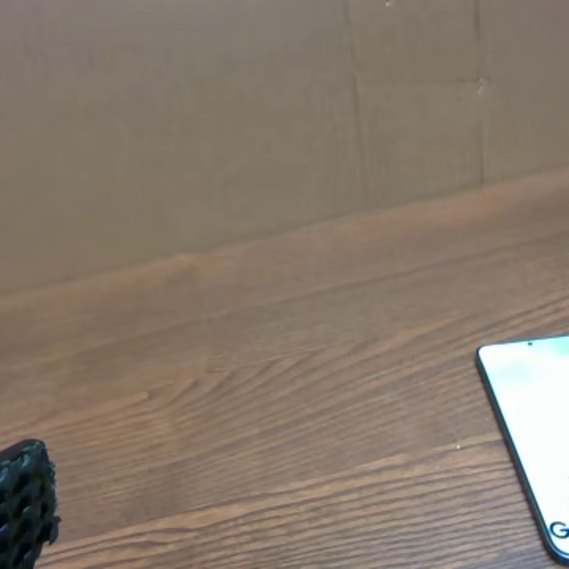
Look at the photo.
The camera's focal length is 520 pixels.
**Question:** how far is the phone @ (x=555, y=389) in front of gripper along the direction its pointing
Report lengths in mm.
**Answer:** 187 mm

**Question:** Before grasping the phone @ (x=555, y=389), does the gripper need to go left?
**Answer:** no

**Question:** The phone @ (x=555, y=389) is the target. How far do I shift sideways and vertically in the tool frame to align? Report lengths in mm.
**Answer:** 159 mm right / 126 mm down

